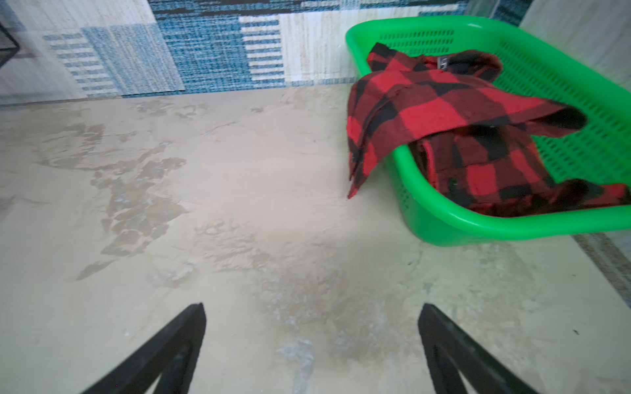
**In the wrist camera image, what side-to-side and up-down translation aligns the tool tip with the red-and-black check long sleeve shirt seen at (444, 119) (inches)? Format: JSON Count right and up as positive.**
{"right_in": 4.2, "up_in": 2.3}

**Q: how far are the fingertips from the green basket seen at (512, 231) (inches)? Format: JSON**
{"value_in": 5.7}

